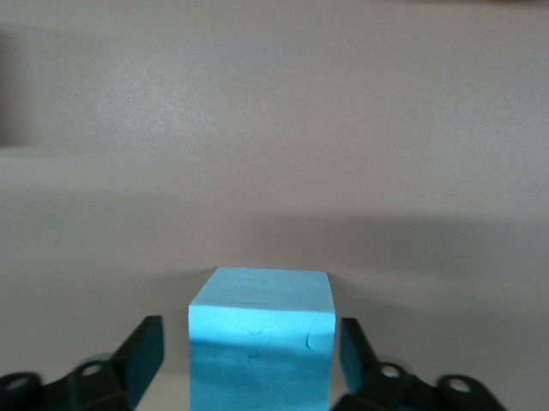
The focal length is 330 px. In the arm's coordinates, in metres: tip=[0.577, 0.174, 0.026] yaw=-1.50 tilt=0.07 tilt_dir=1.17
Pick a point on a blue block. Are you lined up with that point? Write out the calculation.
Blue block: pixel (262, 324)
Going straight down, the gripper lands at: (254, 327)
Gap right in the image: about 0.007 m
Gap up in the image: about 0.015 m
Image right, in the arm's axes = (cos(yaw), sin(yaw)) = (cos(-1.50), sin(-1.50)) = (0.071, -0.997)
Image up, in the arm's axes = (-sin(yaw), cos(yaw)) = (0.997, 0.071)
Move = gap right * image right + gap up * image up = 0.007 * (0.071, -0.997) + 0.015 * (0.997, 0.071) = (0.015, -0.006) m
Goal = tip + move = (0.577, 0.174) + (0.015, -0.006) = (0.592, 0.168) m
Distance to move = sqrt(0.015^2 + (-0.006)^2) = 0.016 m
Lined up (within 0.02 m)? 0.016 < 0.02, so yes
